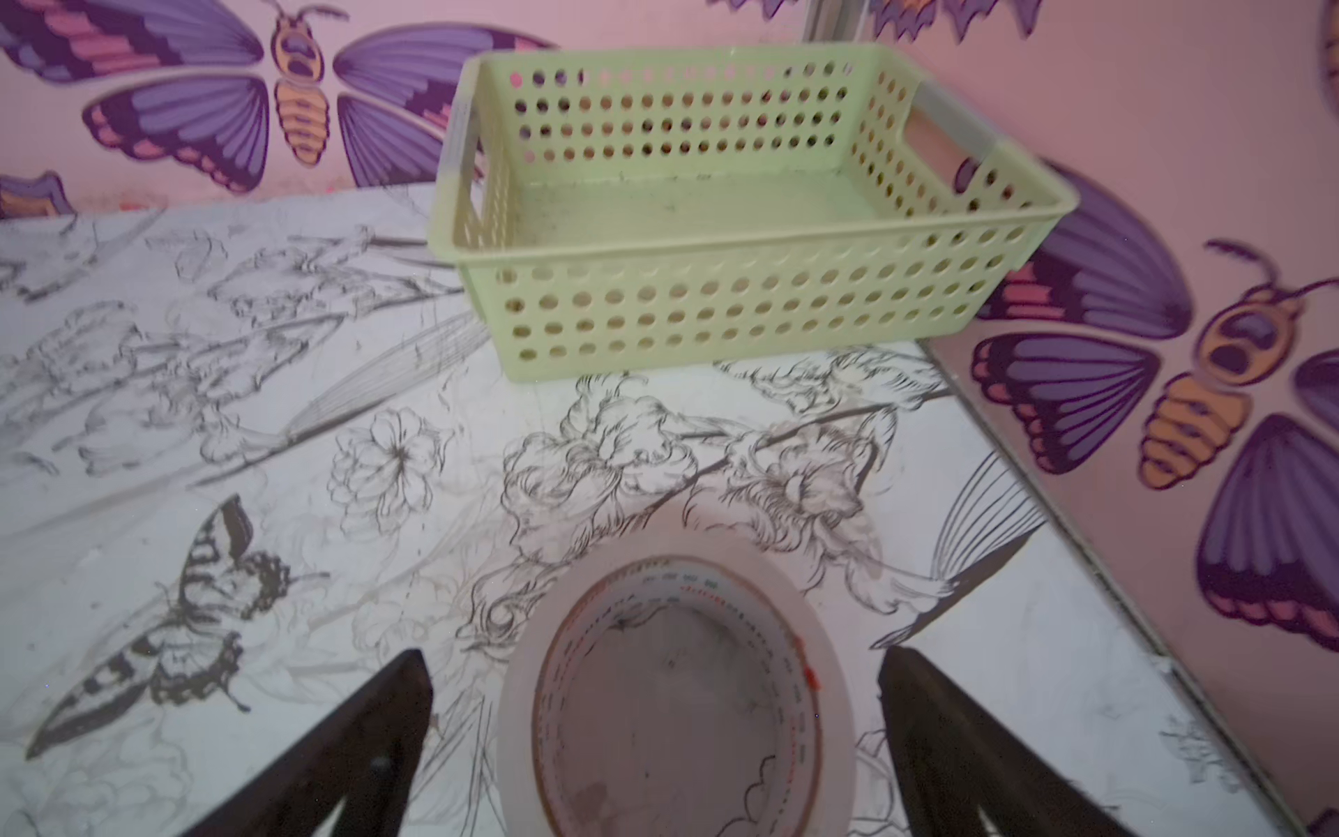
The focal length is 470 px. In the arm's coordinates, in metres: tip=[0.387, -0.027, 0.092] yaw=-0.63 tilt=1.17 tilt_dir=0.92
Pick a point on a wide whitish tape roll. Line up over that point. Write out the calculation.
Wide whitish tape roll: pixel (634, 727)
Going straight down, the gripper lands at: (647, 748)
Offset right in the image ≈ -0.005 m
Offset up in the image ≈ 0.005 m
Image right, in the arm's axes = (cos(yaw), sin(yaw)) = (cos(-0.63), sin(-0.63)) = (0.808, -0.589)
Image up, in the arm's axes = (-sin(yaw), cos(yaw)) = (0.589, 0.808)
Move = offset right · image right + offset up · image up = -0.005 · (0.808, -0.589) + 0.005 · (0.589, 0.808) = (-0.001, 0.007) m
New position = tip + move = (0.387, -0.027) + (-0.001, 0.007) = (0.386, -0.020) m
Distance to move = √((-0.001)² + 0.007²) = 0.007 m
Already lined up (within 0.02 m)? 0.007 < 0.02, so yes
